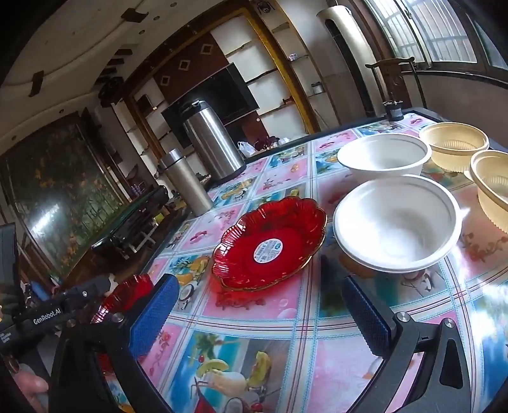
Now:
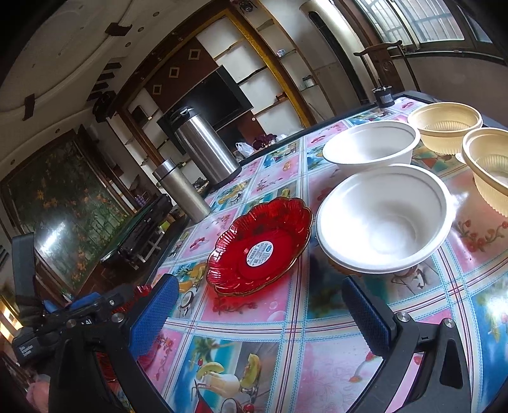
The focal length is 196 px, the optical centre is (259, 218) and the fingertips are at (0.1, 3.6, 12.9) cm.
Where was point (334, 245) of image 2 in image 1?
[352, 244]
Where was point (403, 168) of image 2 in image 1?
[416, 179]
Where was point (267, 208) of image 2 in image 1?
[277, 206]
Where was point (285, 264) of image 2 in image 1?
[296, 262]
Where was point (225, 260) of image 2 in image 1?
[233, 255]
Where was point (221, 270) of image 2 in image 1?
[228, 264]
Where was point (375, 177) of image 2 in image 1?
[390, 184]
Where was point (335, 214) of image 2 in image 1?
[351, 216]
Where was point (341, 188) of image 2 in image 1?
[357, 192]
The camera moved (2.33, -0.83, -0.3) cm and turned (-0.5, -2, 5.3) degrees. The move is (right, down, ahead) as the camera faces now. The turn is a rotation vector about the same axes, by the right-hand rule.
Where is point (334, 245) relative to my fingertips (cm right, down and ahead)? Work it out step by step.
Match in image 1: (352, 244)
Lens distortion: too large to triangulate
Depth by eye: about 15.3 cm
Right of the camera: about 6.2 cm
Down from the camera: about 2.3 cm
Offset = (right, down, depth) - fingertips = (6.2, 2.3, 15.3) - (0.1, 3.6, 12.9) = (6.1, -1.3, 2.4) cm
Is that point where the fingertips would close? no
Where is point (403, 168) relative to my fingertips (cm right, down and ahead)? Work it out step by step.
Match in image 1: (416, 179)
Lens distortion: too large to triangulate
Depth by eye: about 15.9 cm
Right of the camera: about 15.1 cm
Down from the camera: about -5.2 cm
Offset = (right, down, depth) - fingertips = (15.1, -5.2, 15.9) - (0.1, 3.6, 12.9) = (15.0, -8.8, 3.0) cm
Is that point where the fingertips would close? no
